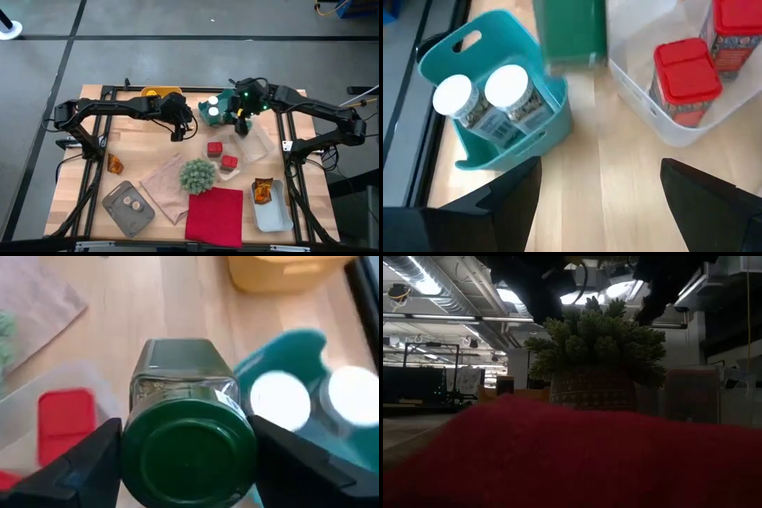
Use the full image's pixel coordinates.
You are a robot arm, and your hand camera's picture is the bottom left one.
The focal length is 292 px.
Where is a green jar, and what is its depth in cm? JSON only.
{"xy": [187, 442], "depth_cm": 9.0}
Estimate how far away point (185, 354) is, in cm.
13.3
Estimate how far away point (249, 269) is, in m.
0.327
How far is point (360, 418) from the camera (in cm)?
21.4
